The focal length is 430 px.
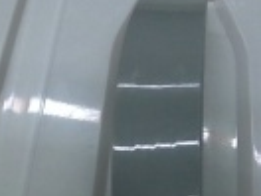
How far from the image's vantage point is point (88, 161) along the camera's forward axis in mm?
162

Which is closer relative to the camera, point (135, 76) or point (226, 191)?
point (135, 76)

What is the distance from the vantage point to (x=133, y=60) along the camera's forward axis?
13.6 cm

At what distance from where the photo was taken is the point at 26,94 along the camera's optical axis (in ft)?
0.575

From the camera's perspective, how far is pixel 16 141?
0.166 metres

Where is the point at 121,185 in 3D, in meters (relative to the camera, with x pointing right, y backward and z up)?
(-0.003, -0.120, -0.024)

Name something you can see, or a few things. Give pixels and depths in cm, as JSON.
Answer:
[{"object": "grey handle", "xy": [161, 151], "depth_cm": 12.3}, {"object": "white lid", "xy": [62, 12], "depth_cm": 19.4}]

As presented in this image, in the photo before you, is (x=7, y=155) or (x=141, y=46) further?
(x=7, y=155)

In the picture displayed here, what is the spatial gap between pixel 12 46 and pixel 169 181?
0.100m

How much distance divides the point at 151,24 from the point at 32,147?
0.213 ft

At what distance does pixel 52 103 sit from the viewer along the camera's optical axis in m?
0.173

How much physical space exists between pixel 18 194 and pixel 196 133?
0.238 feet

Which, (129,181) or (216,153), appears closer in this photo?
(129,181)

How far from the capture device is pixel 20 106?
0.566ft

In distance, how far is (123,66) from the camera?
135 millimetres

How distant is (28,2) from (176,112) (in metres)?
0.103

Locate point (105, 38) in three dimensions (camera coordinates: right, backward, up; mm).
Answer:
(-11, -188, 26)

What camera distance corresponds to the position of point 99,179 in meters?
0.159
